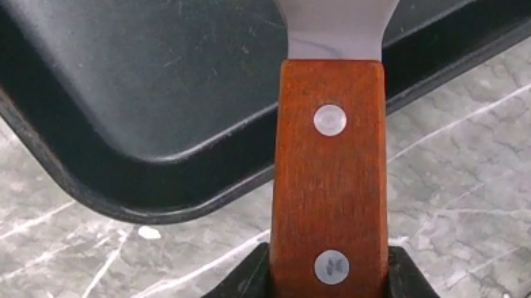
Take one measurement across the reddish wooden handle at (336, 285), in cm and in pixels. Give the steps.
True size ≈ 2.2 cm
Endpoints: (273, 285), (383, 285)
Size in the image = 383 - 273 = 110 px
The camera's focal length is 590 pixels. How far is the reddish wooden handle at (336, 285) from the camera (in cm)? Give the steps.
Depth = focal length * true size / size in the image = 590 * 2.2 / 110 = 11.8 cm
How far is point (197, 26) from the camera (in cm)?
20.4
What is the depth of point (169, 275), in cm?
24.2
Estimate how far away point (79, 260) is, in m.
0.229
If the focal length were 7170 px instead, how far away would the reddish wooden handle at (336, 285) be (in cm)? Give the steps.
Depth = focal length * true size / size in the image = 7170 * 2.2 / 110 = 143.4 cm
